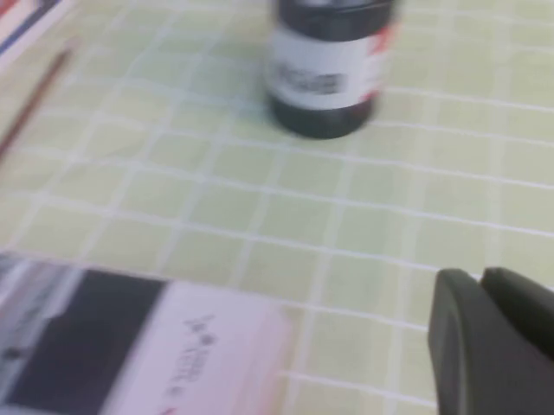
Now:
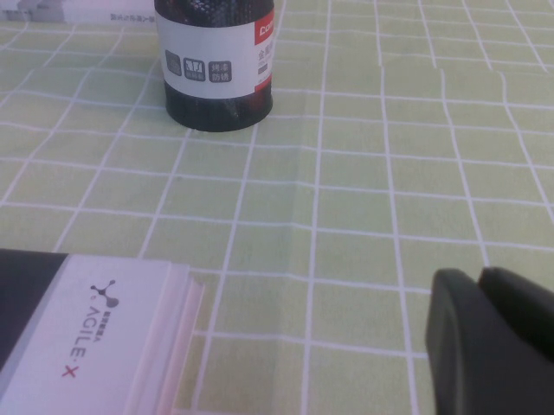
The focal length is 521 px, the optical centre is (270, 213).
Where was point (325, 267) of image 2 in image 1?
[413, 313]
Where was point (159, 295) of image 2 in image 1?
[250, 334]
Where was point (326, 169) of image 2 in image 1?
[425, 193]
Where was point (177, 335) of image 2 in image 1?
[265, 375]
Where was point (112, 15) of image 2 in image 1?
out of view
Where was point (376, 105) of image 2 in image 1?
[489, 114]
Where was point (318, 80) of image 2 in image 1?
[426, 78]
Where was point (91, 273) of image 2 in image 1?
[188, 306]
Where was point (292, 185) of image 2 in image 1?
[387, 211]
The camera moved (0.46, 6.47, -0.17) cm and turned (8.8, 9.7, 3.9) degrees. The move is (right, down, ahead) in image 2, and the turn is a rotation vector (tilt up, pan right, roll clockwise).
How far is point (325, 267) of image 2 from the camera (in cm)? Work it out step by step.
In image 1: (413, 313)
Lens distortion: small
Without the rotation = (413, 313) rotated by (-8.8, -9.7, -3.9) degrees = (334, 387)
Shift in y = 387 - 267 = 120 px
Pixels from centre = 387 - 213 = 174 px
Depth = (focal length × move down - pixels from centre × move ahead) / shift = (521 × 6.47 - 174 × (-0.17)) / 120 = (3370.87 - (-29.58)) / 120 = 3400.45 / 120 = 28.3 cm
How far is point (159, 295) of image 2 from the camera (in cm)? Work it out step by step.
In image 1: (250, 334)
Lens distortion: small
Without the rotation = (250, 334) rotated by (-8.8, -9.7, -3.9) degrees = (169, 430)
Shift in y = 430 - 295 = 135 px
Pixels from centre = 430 - 213 = 217 px
Depth = (focal length × move down - pixels from centre × move ahead) / shift = (521 × 6.47 - 217 × (-0.17)) / 135 = (3370.87 - (-36.89)) / 135 = 3407.76 / 135 = 25.2 cm
